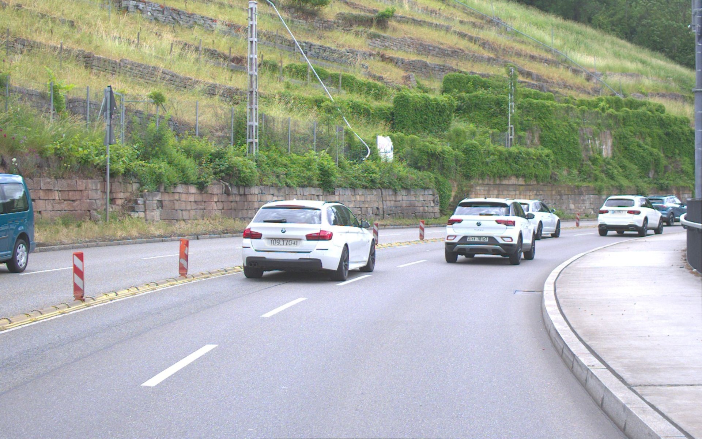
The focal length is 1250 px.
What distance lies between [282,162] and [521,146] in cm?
2620

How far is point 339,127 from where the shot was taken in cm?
5537

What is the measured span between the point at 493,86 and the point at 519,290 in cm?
5734

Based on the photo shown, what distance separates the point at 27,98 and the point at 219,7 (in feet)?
127

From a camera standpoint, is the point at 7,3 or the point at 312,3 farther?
the point at 312,3

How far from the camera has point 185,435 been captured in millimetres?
8181

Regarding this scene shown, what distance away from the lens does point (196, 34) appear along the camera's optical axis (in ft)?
213

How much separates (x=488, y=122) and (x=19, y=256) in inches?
2186

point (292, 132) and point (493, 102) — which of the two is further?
point (493, 102)

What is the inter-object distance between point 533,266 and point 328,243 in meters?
8.49

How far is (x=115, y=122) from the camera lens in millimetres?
38992

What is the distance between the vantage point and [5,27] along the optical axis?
48.2 m

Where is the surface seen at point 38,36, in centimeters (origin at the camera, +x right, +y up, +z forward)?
(-1218, 695, 4918)

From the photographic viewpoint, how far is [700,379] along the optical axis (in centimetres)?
979

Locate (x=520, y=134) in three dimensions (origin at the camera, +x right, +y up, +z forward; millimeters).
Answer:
(10064, 4702, 73392)

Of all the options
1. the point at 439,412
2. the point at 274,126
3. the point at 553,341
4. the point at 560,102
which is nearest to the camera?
the point at 439,412

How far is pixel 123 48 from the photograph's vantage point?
53155 mm

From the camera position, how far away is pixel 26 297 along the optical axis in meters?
18.2

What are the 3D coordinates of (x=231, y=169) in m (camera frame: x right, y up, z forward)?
(-4.12, 1.59, 44.08)

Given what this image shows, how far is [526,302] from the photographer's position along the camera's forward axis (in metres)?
19.2

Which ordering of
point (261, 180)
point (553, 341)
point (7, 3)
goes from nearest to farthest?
1. point (553, 341)
2. point (261, 180)
3. point (7, 3)

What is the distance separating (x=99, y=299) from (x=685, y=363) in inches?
363

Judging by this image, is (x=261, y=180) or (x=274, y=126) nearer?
(x=261, y=180)
